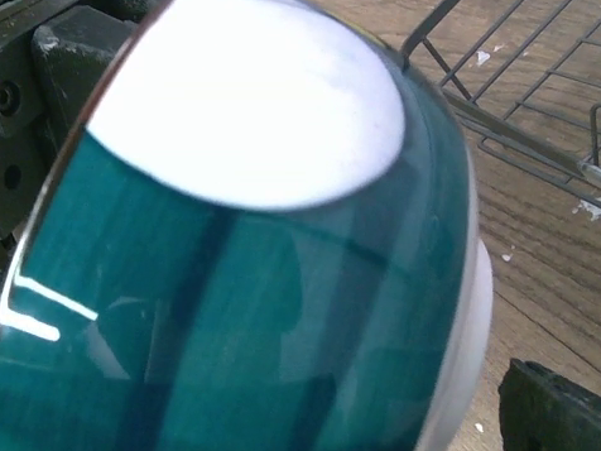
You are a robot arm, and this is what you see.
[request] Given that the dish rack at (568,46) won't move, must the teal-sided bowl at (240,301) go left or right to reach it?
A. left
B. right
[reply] B
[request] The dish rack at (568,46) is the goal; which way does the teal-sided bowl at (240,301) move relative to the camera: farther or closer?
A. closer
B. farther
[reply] B
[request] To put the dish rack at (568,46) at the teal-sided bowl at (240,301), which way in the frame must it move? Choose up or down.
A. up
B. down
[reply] B
